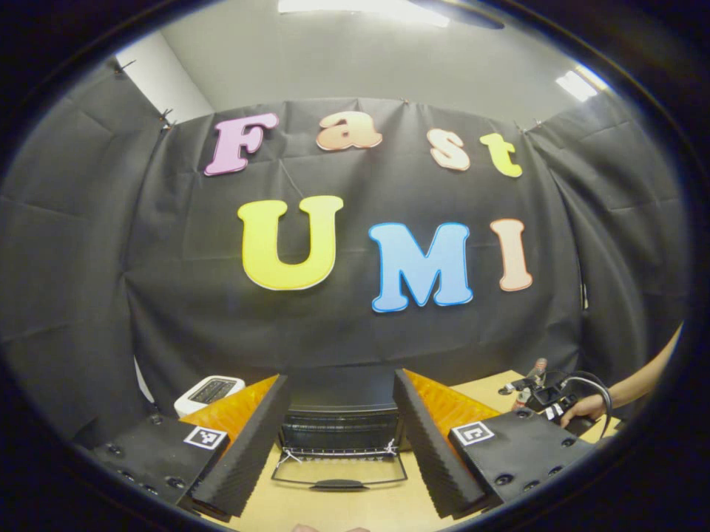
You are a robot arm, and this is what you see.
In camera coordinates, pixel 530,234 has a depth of 82.1 cm.
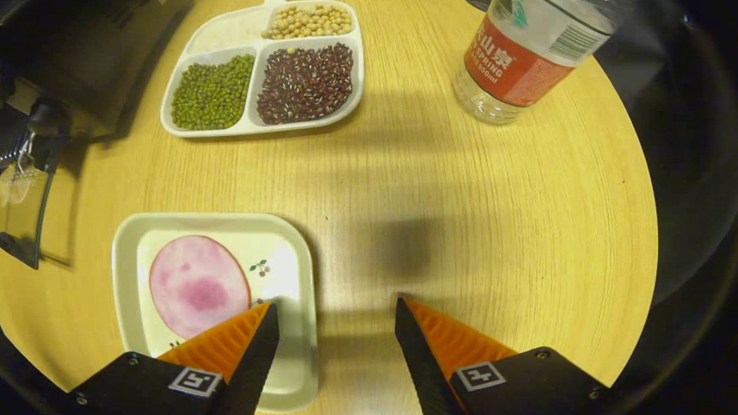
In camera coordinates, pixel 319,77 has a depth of 16.3 cm.
